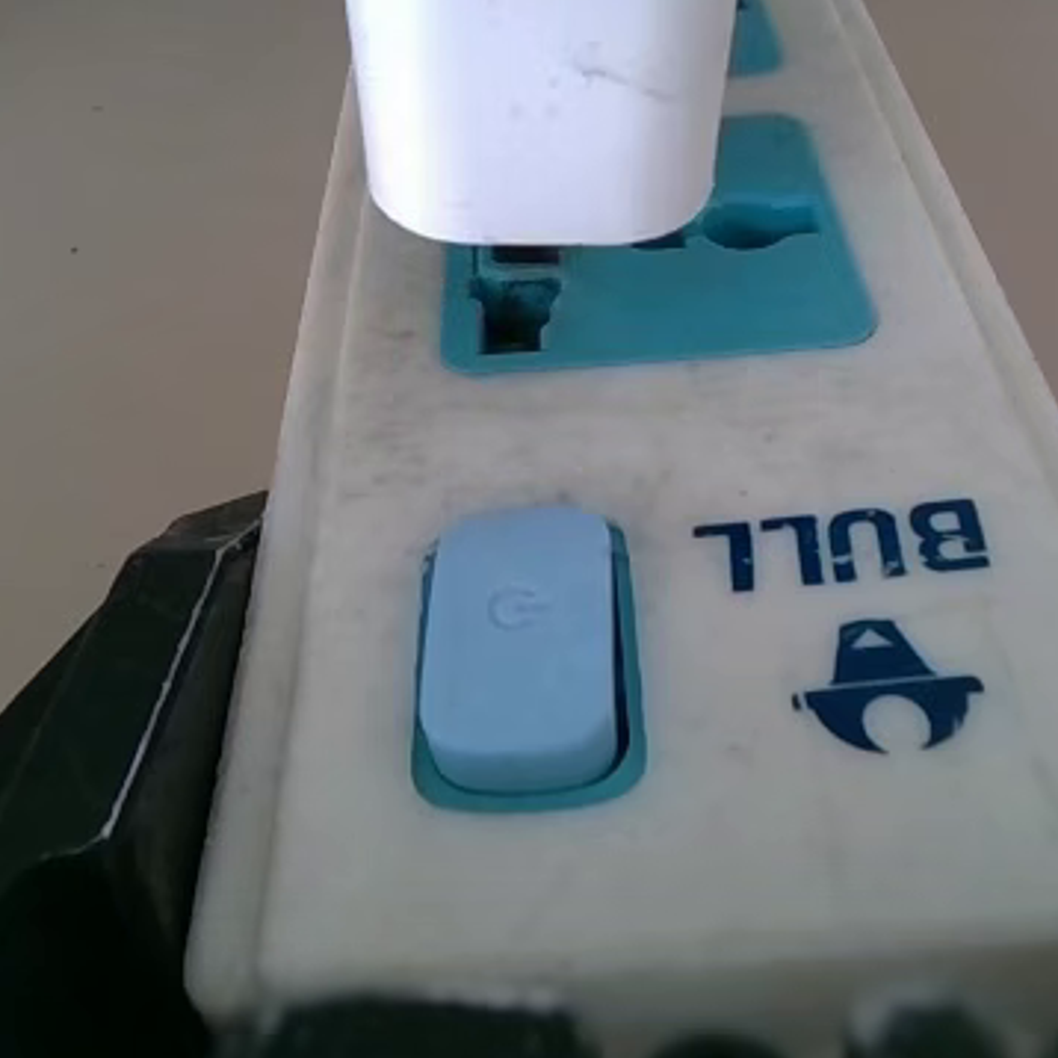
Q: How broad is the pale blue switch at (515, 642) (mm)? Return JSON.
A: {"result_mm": 11}
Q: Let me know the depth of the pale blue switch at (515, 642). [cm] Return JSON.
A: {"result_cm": 6.8}
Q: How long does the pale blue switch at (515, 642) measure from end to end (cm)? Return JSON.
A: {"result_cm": 1.7}
